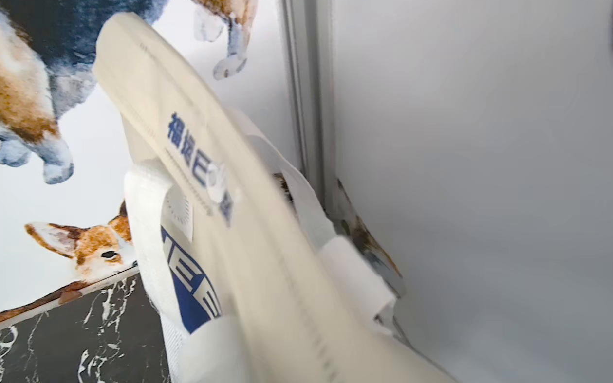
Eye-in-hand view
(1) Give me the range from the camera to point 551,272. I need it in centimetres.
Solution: Maybe 17 cm.
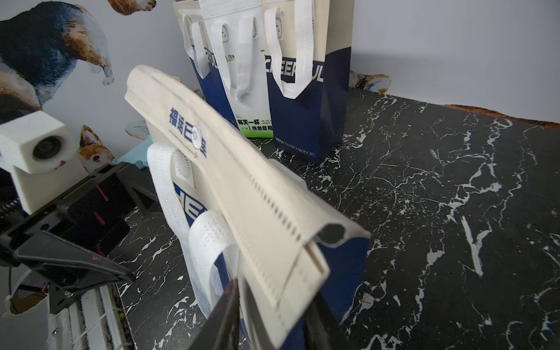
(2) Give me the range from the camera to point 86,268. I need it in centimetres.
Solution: Maybe 15 cm.
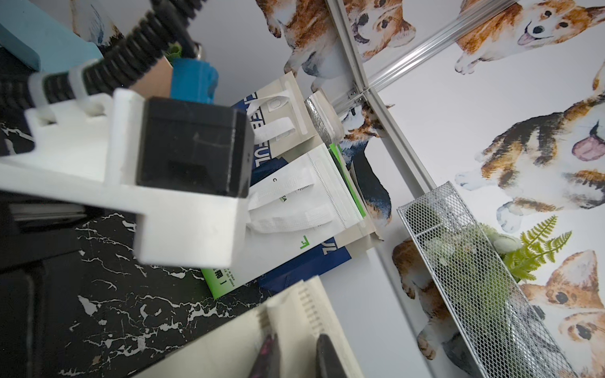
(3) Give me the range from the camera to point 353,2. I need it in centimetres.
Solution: Maybe 60 cm.
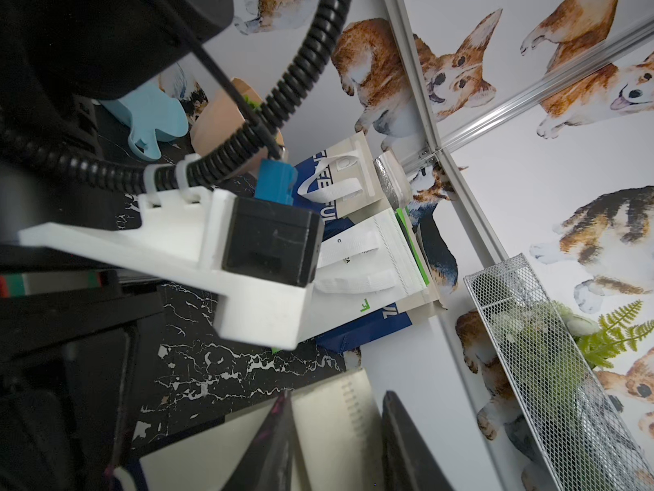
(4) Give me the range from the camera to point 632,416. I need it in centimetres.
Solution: Maybe 42 cm.
